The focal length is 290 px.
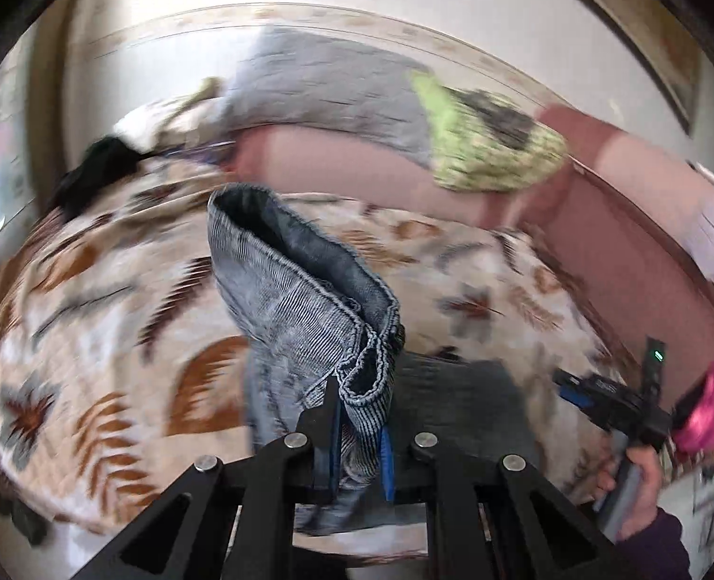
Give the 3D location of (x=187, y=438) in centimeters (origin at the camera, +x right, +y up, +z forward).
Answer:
(-16.1, -13.7, 21.3)

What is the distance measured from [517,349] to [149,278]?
590mm

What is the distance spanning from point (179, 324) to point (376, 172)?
58.9 cm

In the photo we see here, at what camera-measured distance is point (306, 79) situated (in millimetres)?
569

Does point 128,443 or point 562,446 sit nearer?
point 128,443

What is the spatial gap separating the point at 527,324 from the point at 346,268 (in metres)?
0.47

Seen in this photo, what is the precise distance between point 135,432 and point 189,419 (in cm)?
6.3

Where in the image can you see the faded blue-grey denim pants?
(300, 288)

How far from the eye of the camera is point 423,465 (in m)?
0.07

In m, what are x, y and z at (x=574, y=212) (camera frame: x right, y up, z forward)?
(0.687, 0.262, 0.710)

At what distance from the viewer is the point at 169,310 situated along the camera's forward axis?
1.065 ft

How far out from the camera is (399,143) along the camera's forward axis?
2.189 ft

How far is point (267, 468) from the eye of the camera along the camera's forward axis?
0.06 meters

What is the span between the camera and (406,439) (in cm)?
7.8

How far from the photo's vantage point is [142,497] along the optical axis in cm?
15.6

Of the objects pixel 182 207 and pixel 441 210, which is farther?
pixel 441 210

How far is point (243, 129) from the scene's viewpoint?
2.070ft

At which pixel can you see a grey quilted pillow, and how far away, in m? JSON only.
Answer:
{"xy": [329, 90], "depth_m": 0.579}

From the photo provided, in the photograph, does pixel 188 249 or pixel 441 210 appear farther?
pixel 441 210
